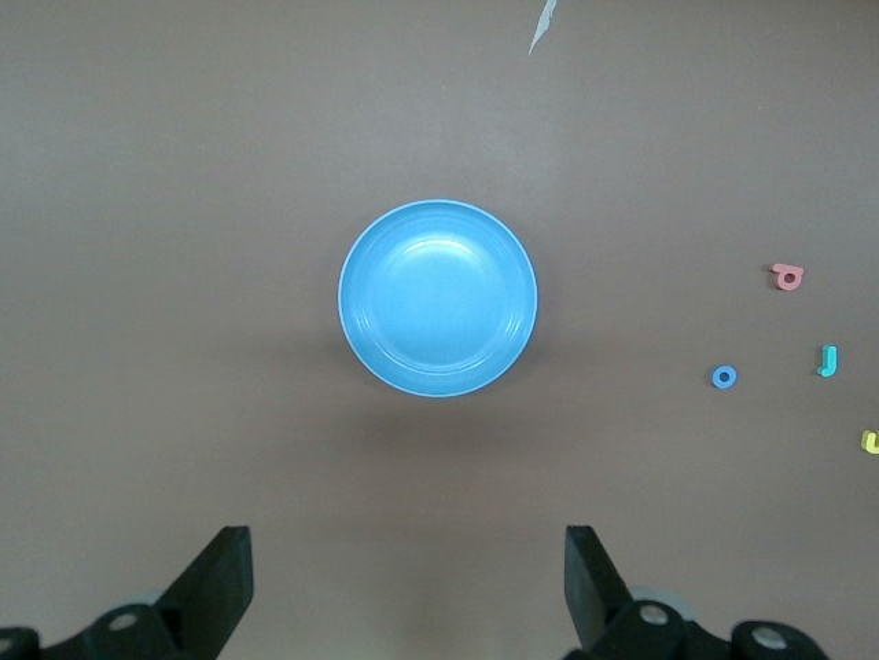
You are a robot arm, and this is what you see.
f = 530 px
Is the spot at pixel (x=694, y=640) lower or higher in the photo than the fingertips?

Lower

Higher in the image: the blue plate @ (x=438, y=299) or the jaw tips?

The blue plate @ (x=438, y=299)

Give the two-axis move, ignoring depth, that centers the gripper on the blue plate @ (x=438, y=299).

Right 0 cm; up 7 cm

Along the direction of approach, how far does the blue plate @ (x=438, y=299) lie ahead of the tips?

About 39 cm

